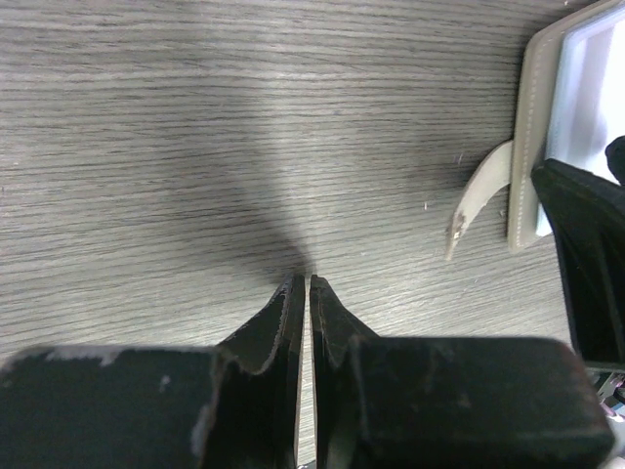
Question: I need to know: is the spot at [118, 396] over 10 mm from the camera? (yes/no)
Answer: yes

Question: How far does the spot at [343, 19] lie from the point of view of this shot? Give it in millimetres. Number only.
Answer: 107

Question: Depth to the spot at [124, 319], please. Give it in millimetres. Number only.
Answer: 130

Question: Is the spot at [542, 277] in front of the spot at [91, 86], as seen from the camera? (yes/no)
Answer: no

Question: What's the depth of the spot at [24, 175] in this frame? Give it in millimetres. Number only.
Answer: 96

